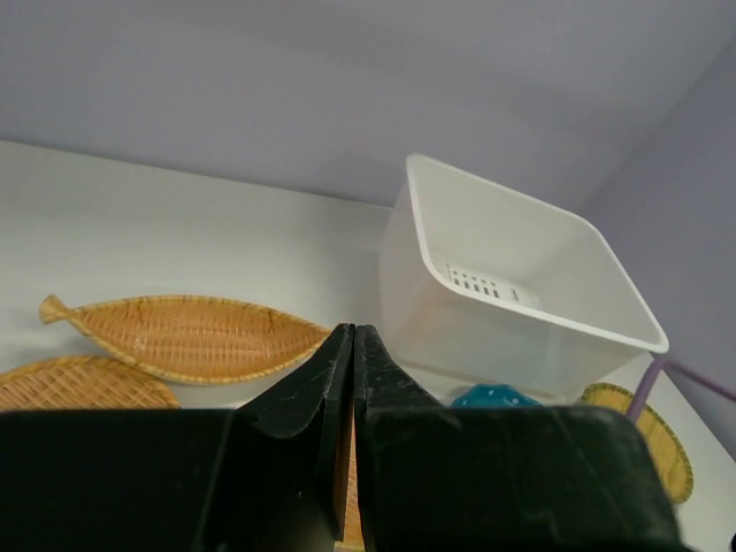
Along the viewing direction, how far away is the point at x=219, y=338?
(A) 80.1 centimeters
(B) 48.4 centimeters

B

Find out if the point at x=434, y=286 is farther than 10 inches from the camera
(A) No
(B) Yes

B

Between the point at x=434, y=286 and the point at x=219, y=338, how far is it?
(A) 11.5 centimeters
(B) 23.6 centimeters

B

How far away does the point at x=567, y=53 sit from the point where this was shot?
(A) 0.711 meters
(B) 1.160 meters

A

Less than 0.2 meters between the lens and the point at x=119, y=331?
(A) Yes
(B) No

B

